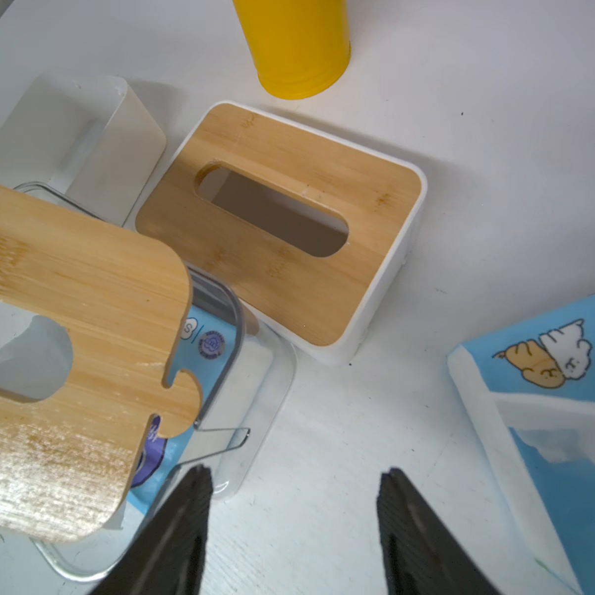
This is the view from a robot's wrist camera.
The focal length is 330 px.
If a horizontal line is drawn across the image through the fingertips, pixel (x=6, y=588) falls below it.
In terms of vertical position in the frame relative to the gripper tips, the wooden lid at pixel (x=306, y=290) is further up.
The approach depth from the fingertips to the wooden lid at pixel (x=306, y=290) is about 110 mm.
